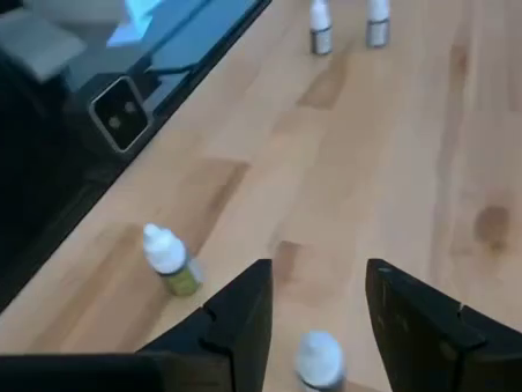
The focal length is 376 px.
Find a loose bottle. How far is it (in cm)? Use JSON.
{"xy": [315, 365], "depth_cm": 13.4}
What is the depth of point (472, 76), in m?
0.30
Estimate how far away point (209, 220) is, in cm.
24.2
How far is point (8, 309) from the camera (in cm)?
22.0
